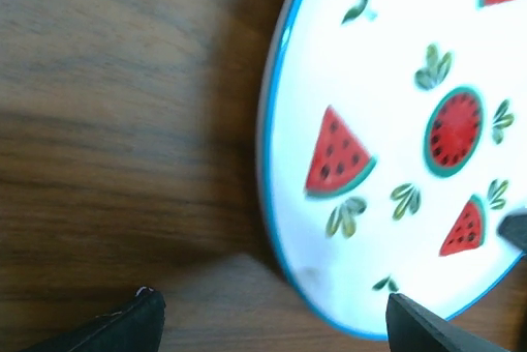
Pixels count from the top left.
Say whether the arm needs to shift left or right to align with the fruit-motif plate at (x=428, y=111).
My answer: right.
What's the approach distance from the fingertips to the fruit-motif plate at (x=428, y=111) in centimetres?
That'd be 7.6 centimeters.
